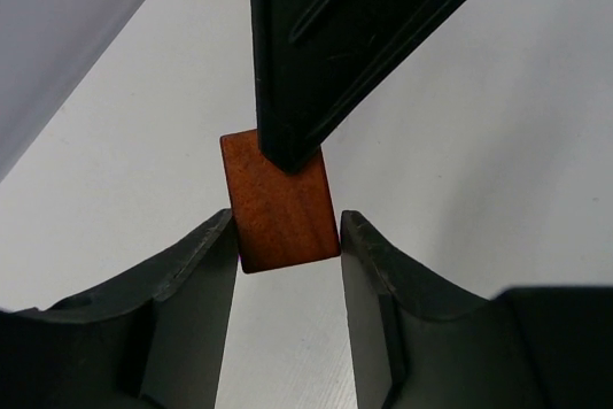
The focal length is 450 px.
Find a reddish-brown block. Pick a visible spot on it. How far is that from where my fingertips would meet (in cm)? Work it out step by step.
Where the fingertips would meet: at (289, 219), depth ≈ 14.9 cm
Reddish-brown block: at (284, 213), depth ≈ 13.5 cm
Ahead = object depth − fingertip depth = 13.5 − 14.9 = -1.4 cm
Right of the fingertips ≈ -0.1 cm
Down from the fingertips ≈ -0.3 cm
Total distance = √(ahead² + right² + down²) = √((-1.4)² + (-0.1)² + (-0.3)²) = 1.4 cm
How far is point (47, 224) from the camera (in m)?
0.506
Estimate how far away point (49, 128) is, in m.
0.573
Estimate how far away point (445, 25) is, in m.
0.500
